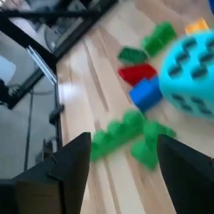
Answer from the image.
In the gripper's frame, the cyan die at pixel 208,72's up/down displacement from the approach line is 0.021 metres up.
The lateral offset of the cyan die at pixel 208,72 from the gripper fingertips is 0.091 metres right.
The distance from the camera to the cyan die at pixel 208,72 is 0.192 metres.
